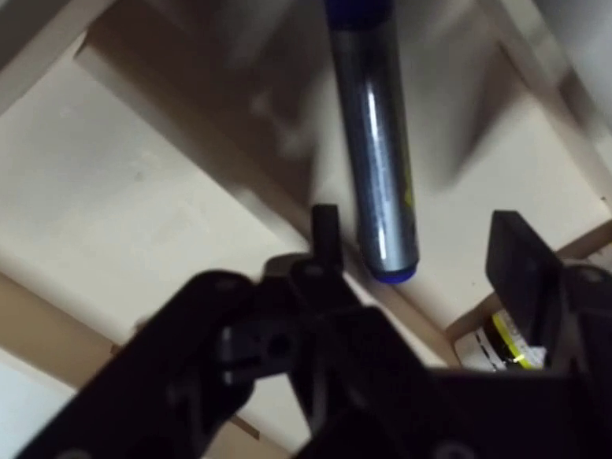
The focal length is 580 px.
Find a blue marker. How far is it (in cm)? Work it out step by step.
Position in the image: (378, 128)
Endpoints: (337, 89), (401, 83)
Apparent span = √((401 − 337)² + (89 − 83)²) = 64 px
Real span ≈ 1.8 cm
Depth = focal length × real span / apparent span = 580 × 1.8 / 64 = 16.3 cm
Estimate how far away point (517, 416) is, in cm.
8.7
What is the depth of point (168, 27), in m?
0.155
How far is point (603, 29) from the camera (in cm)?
17.7
